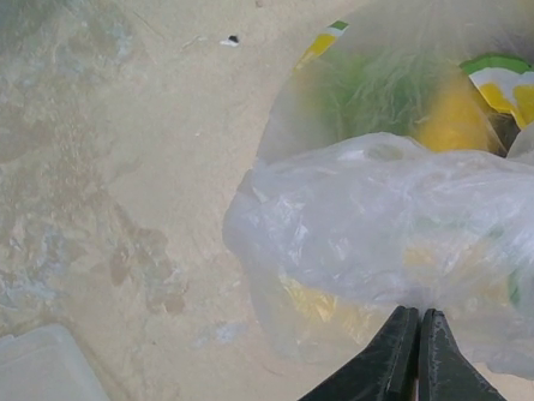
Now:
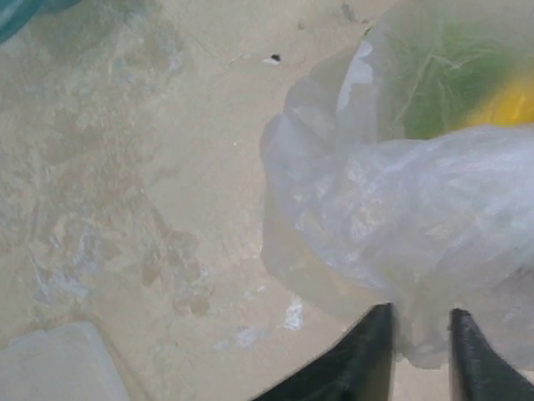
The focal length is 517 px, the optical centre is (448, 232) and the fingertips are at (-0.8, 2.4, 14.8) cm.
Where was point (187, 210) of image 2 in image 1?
[153, 206]
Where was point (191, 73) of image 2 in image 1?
[143, 59]
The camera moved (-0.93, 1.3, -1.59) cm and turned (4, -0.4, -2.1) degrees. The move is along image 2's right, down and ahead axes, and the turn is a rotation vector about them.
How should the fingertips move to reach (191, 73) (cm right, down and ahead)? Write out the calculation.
In image 1: (143, 59)
Lens distortion: small
Without the rotation = (143, 59) rotated by (-4, 0.4, 2.1) degrees = (160, 88)
Parallax in x = 160 − 191 = -31 px
Pixels from centre = 160 − 448 = -288 px
Depth = (focal length × move right − pixels from centre × move ahead) ÷ parallax = (517 × (-0.93) − (-288) × (-1.59)) ÷ (-31) = (-480.81 − 457.92) ÷ (-31) = -938.73 ÷ (-31) = 30.3 cm
Right of the camera ≈ -15.2 cm
Down from the camera ≈ -9.4 cm
From the fingertips = (right, down, depth) − fingertips = (-15.2, -9.4, 30.3) − (-0.8, 2.4, 14.8) = (-14.4, -11.8, 15.5) cm
Between the fingers? no
